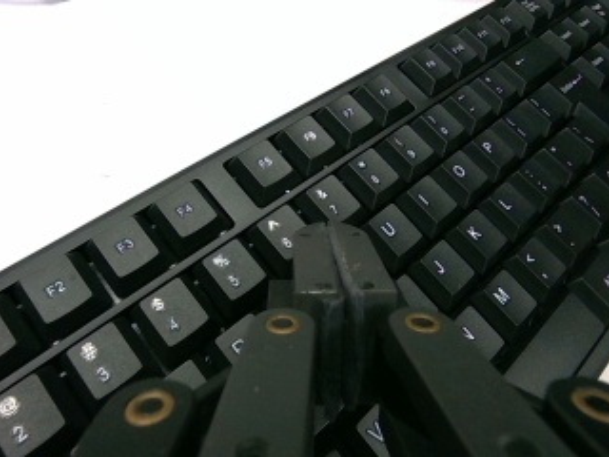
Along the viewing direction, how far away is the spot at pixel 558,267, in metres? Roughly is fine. 0.14 metres
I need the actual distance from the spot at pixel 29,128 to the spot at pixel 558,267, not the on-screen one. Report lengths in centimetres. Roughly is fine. 19 centimetres
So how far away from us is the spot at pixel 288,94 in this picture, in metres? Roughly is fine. 0.18 metres
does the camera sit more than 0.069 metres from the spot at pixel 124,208 yep
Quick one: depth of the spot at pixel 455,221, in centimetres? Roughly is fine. 14 centimetres
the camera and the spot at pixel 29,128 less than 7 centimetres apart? nope
